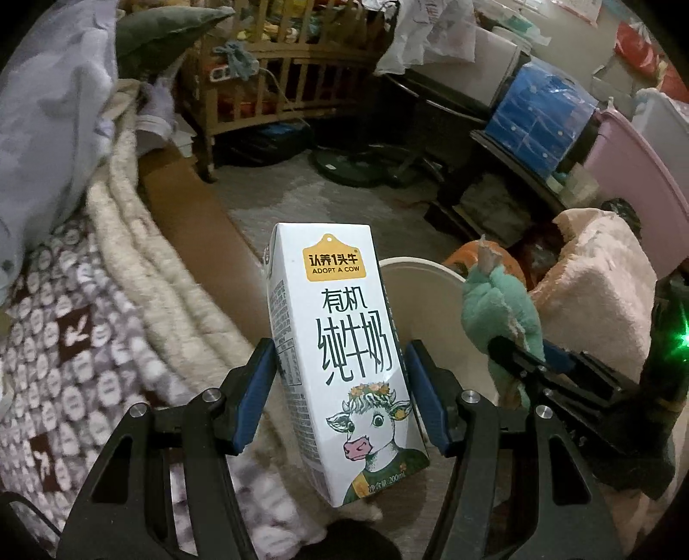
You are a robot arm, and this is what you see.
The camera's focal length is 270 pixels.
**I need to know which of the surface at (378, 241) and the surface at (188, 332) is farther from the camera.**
The surface at (378, 241).

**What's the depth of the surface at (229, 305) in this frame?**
Approximately 19 centimeters.

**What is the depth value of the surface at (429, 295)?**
Approximately 42 centimeters.

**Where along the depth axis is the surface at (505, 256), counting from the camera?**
Approximately 74 centimeters.

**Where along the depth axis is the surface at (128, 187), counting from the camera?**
Approximately 18 centimeters.

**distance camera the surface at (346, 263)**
Approximately 11 centimeters.

